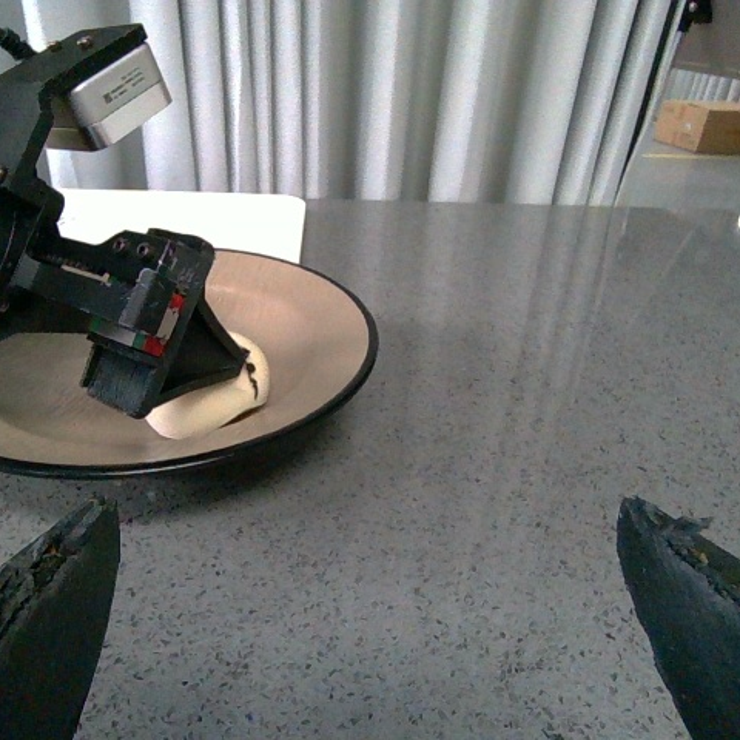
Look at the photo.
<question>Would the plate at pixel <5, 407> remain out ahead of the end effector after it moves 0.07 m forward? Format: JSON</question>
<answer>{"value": true}</answer>
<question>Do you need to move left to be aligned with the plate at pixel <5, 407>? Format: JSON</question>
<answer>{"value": true}</answer>
